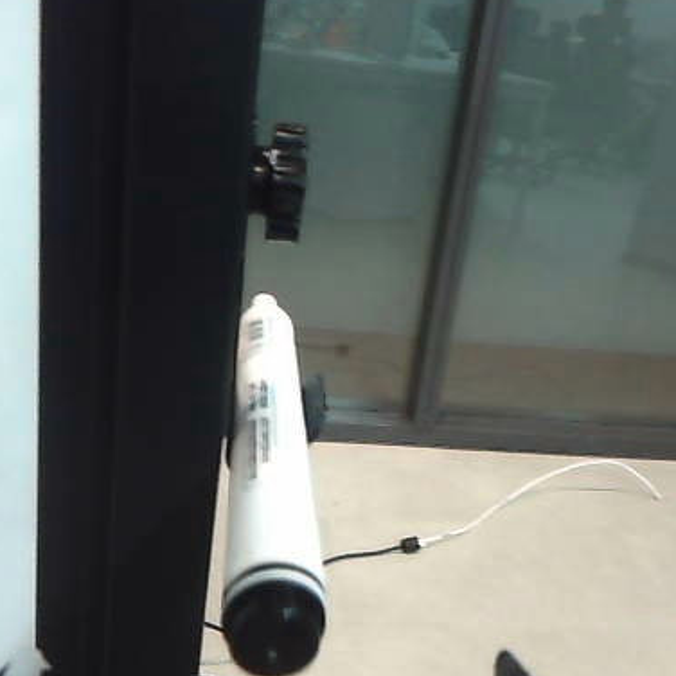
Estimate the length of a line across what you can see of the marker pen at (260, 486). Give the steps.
True size ~ 1.4 cm
Edge pixels: (229, 486), (311, 486)
Apparent size = 311 - 229 = 82 px
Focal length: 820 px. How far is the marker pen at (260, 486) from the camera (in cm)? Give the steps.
Depth = focal length * true size / apparent size = 820 * 1.4 / 82 = 14.0 cm
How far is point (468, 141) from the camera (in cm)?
166.2
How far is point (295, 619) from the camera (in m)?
0.117
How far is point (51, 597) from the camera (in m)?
0.169
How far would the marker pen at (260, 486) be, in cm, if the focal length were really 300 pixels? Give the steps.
Depth = focal length * true size / apparent size = 300 * 1.4 / 82 = 5.1 cm
